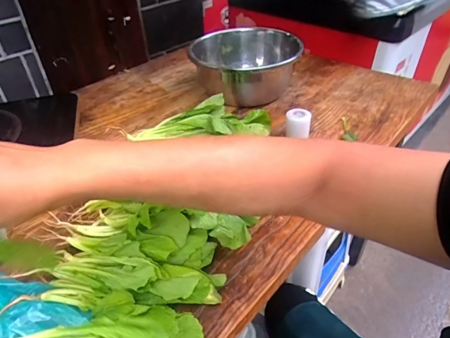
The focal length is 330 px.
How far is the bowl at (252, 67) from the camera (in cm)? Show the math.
Endpoints: (187, 51), (303, 50)
Actual size ≈ 28.6 cm
Size in pixels = sqrt((303 - 187)^2 + (51 - 50)^2) = 116 px
Distance from the camera = focal length * actual size / size in pixels = 330 * 28.6 / 116 = 81.4 cm
